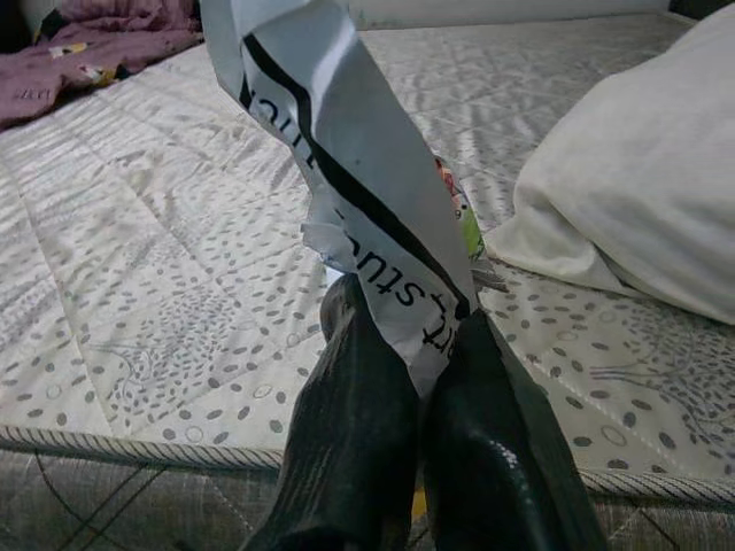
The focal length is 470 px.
Between point (101,173) and point (670,321), the nearer to the camera turns out to be point (670,321).
Between point (35,352) and point (261,504), the more distant from the lens is point (35,352).
From the camera's viewpoint, the farther of point (113,177) and point (113,301) is point (113,177).
The distance from the camera to point (324,36) is 0.062 metres.
The 3D distance between point (113,301) and point (261,504) comes to 0.196 metres.
